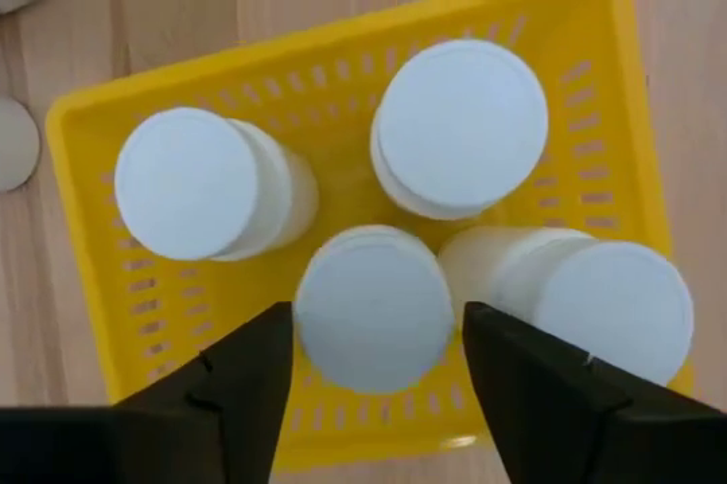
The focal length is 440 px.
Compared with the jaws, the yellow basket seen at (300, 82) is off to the left.
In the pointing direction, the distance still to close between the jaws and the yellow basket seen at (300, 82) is 3.7 cm.
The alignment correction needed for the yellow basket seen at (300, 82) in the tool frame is 2.0 cm left and 5.5 cm up.
